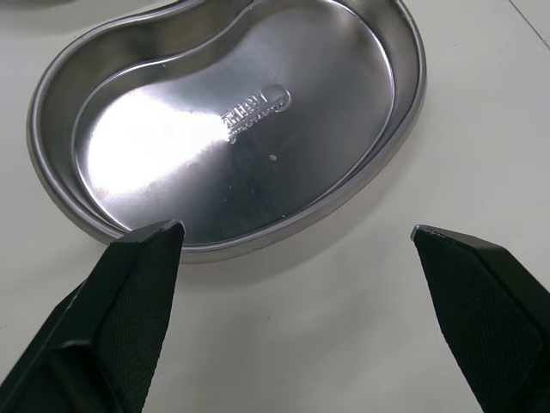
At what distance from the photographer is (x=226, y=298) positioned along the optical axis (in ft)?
0.44

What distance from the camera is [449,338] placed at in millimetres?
82

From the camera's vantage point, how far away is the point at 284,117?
161 millimetres

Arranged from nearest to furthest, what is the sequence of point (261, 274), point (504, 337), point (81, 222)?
1. point (504, 337)
2. point (81, 222)
3. point (261, 274)

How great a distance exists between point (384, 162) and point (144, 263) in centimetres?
10.3

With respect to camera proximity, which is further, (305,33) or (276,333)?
(305,33)

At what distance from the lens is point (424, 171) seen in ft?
0.53

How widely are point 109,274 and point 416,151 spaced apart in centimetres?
14.8

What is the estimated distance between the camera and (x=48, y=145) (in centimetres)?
12.5

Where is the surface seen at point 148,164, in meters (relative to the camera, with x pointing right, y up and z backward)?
(-0.056, 0.020, -0.147)

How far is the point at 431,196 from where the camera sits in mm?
157

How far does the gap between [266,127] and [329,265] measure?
0.229ft

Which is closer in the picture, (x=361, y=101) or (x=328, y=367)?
(x=328, y=367)

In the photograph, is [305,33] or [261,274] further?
[305,33]

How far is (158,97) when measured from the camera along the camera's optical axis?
0.509 feet

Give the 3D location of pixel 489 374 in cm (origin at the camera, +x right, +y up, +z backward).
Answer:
(4.4, -3.3, -6.7)

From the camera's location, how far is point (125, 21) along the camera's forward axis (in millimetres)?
136

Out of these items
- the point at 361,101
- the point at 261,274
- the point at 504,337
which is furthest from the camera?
the point at 361,101

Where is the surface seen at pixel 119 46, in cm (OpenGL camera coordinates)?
(-6.8, 7.1, -14.3)

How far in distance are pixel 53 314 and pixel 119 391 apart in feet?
0.06

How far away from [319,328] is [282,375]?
0.02m

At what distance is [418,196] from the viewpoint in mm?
157

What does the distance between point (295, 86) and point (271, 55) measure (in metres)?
0.02
